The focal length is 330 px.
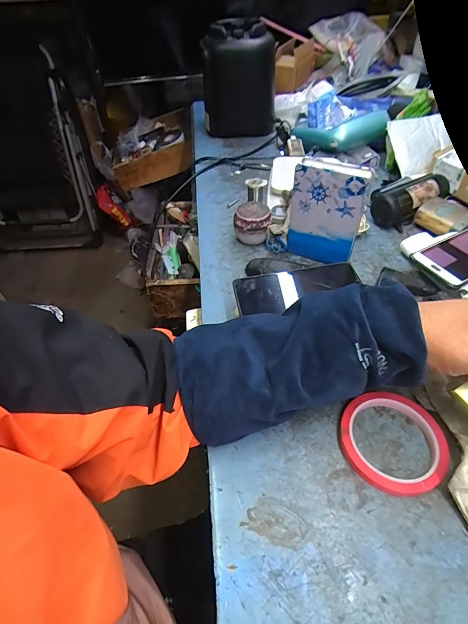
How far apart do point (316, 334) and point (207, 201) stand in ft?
1.530

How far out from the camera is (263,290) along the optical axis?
1.384 ft

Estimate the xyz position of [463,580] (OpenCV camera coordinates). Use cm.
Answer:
(18.1, 21.2, 26.1)

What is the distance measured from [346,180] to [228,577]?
434mm

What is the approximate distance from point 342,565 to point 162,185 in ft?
5.843

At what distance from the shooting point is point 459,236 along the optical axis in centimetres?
50.0

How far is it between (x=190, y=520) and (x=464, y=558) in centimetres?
41.1

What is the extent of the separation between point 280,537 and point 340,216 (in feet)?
1.251

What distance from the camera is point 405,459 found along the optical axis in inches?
12.70

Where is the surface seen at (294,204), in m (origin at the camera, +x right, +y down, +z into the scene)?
(0.087, -0.157, 0.479)

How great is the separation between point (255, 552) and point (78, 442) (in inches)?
6.98

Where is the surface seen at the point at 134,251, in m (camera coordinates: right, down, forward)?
(-0.524, -0.320, 1.742)

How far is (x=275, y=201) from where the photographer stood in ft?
2.049

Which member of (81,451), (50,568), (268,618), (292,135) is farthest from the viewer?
(292,135)

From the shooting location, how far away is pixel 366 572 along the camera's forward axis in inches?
10.44

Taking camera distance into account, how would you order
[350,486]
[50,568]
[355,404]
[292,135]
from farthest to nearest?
1. [292,135]
2. [355,404]
3. [350,486]
4. [50,568]

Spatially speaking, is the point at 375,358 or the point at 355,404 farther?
the point at 355,404

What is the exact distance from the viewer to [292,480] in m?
0.313

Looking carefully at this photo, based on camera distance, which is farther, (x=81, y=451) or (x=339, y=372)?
(x=339, y=372)

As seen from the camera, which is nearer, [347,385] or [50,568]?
[50,568]

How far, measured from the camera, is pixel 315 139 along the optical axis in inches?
28.71

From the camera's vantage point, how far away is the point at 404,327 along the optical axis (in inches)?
10.69

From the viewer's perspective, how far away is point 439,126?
0.686 meters
